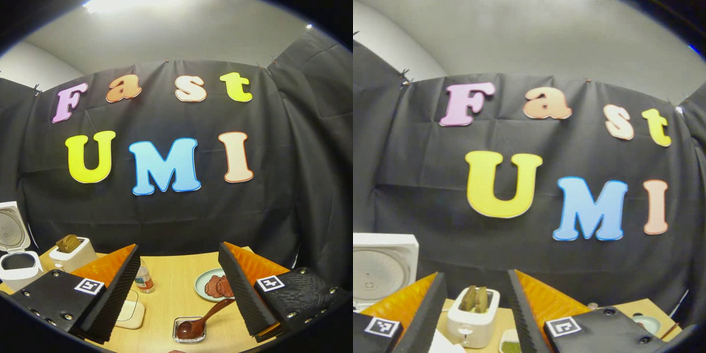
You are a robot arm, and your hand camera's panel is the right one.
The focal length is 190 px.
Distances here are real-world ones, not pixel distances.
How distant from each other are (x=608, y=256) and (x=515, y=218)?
20.46 inches

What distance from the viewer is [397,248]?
32.1 centimetres

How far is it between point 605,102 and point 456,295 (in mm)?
1448

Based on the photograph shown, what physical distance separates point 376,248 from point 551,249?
70.8cm

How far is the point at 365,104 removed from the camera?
65.2 cm

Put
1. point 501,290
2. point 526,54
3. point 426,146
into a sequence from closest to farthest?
point 501,290
point 426,146
point 526,54

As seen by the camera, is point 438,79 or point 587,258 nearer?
point 587,258

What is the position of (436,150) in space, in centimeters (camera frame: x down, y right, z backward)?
(-16.0, -46.8, -87.5)

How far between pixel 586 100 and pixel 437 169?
36.98 inches

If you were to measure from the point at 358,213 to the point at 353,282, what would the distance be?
0.603m

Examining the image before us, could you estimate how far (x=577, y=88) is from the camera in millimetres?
1019

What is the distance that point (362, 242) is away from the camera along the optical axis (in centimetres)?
23.4

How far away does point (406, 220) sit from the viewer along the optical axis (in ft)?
2.501

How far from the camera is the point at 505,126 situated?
3.104 feet

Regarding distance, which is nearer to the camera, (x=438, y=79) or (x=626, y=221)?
(x=626, y=221)

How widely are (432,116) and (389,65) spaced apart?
0.572m

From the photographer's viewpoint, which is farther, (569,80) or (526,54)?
(526,54)

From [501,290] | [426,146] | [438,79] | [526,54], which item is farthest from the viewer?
[526,54]

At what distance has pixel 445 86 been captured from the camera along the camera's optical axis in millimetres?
993

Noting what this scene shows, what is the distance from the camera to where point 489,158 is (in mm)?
882

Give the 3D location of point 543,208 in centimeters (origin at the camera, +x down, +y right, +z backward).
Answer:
(15.9, 6.9, -84.5)

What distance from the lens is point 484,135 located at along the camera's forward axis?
0.926 m

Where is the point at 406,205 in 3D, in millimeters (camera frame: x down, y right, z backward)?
(157, -605, -779)
